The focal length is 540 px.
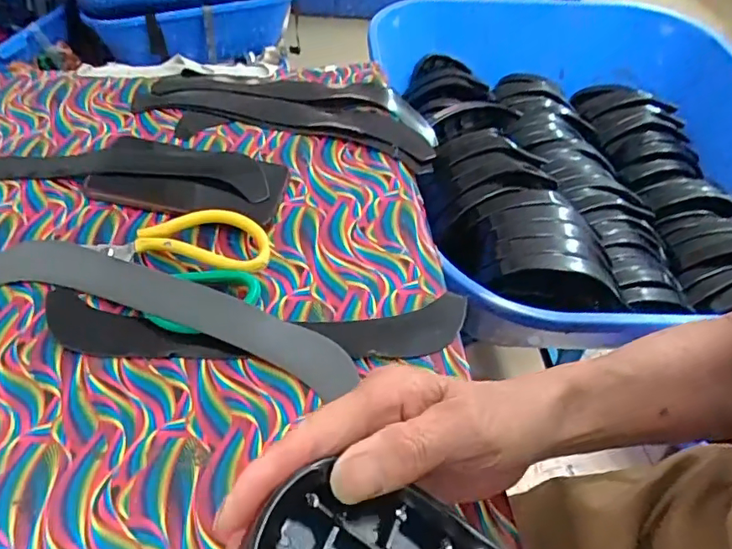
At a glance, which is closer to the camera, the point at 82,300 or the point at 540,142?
the point at 82,300

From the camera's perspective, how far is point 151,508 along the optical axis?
293 millimetres

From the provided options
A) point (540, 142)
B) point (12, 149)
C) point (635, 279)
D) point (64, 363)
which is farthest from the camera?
point (540, 142)

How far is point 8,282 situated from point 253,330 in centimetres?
19.0

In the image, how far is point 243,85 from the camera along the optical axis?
1.892 ft

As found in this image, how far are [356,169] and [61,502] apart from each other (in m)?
0.345

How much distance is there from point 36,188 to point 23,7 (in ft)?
5.180

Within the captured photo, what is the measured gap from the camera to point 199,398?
0.341m

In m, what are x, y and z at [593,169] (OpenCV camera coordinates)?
(0.303, -0.140, 0.762)

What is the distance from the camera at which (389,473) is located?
21.2 centimetres

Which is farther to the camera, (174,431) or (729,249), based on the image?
(729,249)

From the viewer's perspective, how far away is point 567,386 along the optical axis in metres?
0.287

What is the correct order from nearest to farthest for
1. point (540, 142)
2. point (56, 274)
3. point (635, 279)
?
point (56, 274) < point (635, 279) < point (540, 142)

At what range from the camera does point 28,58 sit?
60.28 inches

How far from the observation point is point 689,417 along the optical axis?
332mm

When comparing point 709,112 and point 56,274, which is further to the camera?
point 709,112

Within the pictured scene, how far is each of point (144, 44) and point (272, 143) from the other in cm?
131.5

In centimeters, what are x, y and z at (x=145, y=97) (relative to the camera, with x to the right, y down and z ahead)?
(-22.5, -18.0, 53.8)

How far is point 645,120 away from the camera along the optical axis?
867 mm

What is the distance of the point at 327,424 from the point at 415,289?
205 millimetres

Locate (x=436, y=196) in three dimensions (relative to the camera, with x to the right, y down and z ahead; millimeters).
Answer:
(74, -82, 587)

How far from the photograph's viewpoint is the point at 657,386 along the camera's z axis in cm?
32.9

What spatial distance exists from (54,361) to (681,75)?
98.4 centimetres
